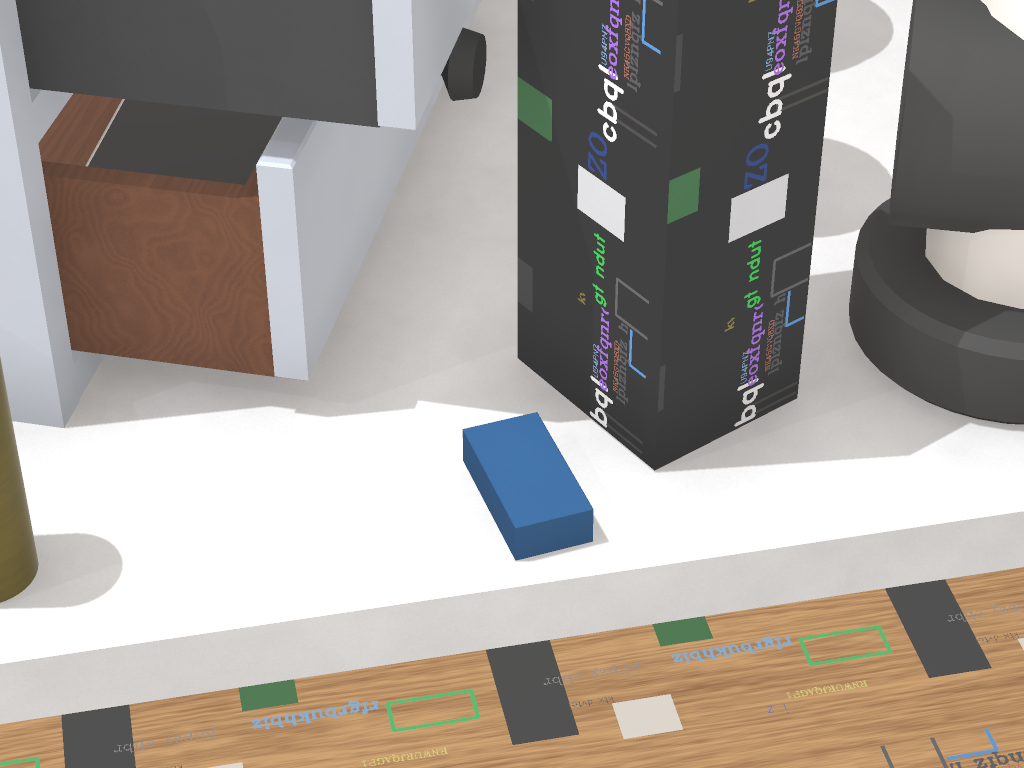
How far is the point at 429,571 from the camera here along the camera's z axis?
705 millimetres

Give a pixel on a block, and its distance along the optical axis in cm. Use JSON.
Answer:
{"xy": [527, 486], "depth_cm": 71.4}

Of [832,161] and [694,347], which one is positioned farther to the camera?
[832,161]

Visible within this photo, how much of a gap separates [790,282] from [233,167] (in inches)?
9.07

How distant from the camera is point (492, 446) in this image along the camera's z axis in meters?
0.730

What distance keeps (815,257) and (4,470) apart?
0.327 meters

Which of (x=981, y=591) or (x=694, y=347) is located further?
(x=981, y=591)

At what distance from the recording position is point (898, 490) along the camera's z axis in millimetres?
735

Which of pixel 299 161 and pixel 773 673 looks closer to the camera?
pixel 299 161

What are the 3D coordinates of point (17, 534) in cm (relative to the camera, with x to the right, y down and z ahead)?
(-15.3, 4.7, 68.4)

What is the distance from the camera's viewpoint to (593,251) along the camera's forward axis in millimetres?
720

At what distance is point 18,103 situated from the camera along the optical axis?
686mm

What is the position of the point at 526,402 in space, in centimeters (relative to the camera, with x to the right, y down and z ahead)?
(0.5, 0.6, 77.1)

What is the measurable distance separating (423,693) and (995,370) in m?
0.839

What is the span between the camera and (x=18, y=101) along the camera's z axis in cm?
68.6

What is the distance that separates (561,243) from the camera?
735 mm

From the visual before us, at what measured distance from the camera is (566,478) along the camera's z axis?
71.7 centimetres

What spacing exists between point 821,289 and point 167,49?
0.886ft
